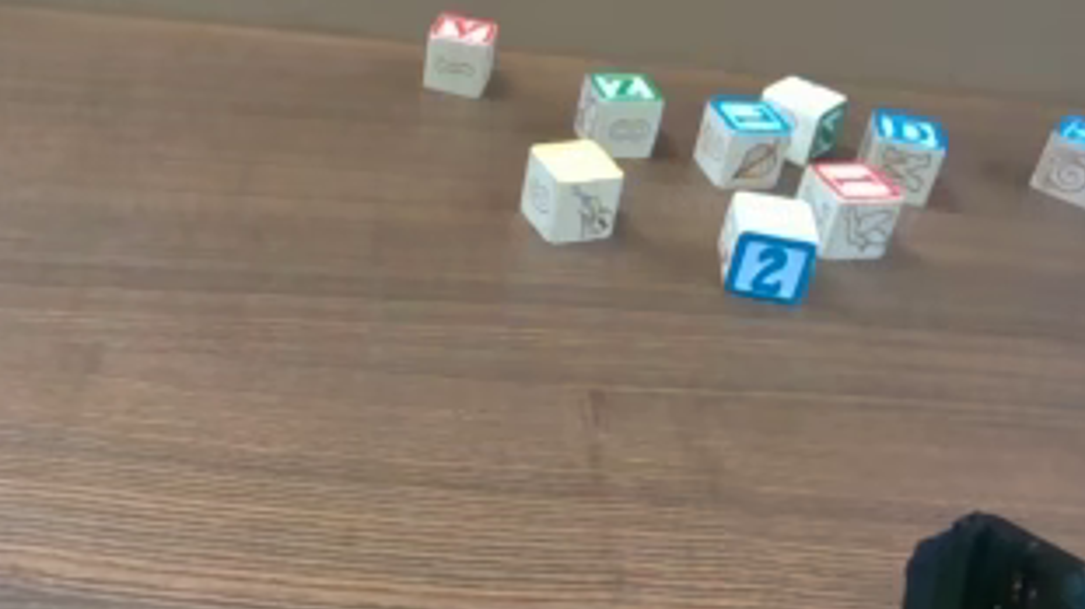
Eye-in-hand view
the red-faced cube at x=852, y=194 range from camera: 461 millimetres
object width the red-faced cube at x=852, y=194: 35 millimetres
